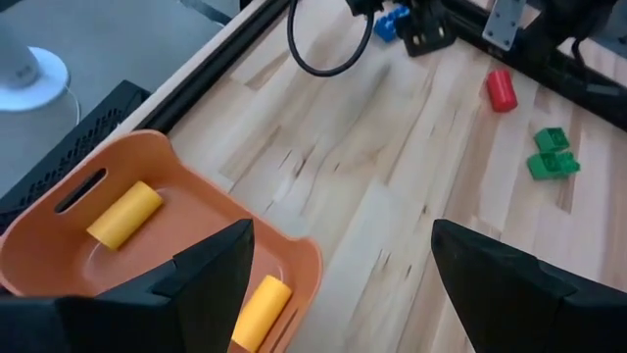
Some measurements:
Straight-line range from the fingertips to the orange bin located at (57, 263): 26.5 cm.
